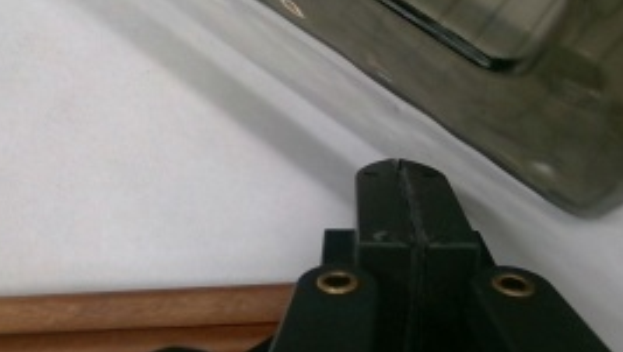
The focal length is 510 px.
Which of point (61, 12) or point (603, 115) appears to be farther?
point (61, 12)

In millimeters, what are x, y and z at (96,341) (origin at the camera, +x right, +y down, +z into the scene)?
(-42, 33, 105)

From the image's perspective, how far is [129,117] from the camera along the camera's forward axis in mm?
122

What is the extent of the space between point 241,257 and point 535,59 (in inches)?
2.77

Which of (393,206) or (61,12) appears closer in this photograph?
(393,206)

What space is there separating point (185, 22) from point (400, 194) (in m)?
0.079

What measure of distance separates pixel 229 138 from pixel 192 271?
3.1cm

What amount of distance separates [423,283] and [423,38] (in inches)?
1.91

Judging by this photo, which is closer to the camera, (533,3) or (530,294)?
(530,294)

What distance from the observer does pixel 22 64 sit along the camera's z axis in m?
0.128

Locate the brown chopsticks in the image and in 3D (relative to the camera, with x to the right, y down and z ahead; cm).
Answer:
[61,332], at (-5.1, 3.2, 10.7)

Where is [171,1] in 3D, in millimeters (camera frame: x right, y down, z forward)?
(-36, -46, 134)

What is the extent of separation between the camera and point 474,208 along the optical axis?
115 millimetres

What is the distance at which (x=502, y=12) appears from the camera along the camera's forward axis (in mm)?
129

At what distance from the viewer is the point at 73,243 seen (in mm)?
112

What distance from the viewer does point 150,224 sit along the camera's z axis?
11.3 centimetres

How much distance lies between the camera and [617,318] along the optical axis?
103mm

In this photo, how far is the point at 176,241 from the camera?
112 millimetres
